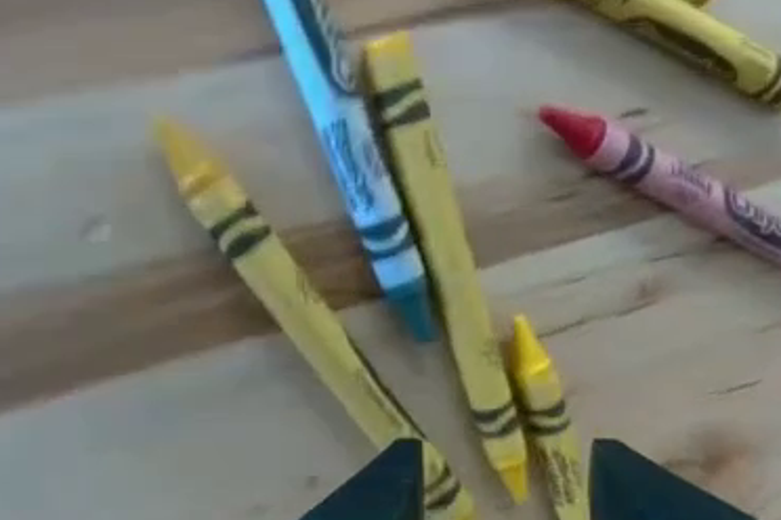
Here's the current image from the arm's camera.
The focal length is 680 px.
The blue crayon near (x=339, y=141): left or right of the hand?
Left.
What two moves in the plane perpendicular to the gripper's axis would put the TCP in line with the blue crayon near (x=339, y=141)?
Left by 29 mm, then up by 50 mm.
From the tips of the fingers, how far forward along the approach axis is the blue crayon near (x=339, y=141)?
20 mm.
